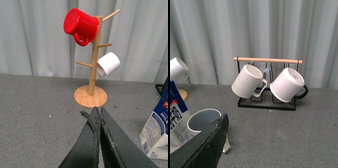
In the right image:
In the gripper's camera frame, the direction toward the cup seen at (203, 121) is down.
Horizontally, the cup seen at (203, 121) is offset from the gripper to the left.
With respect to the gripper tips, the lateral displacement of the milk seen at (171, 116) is 22.8 cm to the left.
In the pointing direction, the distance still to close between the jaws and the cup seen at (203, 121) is 20.9 cm.
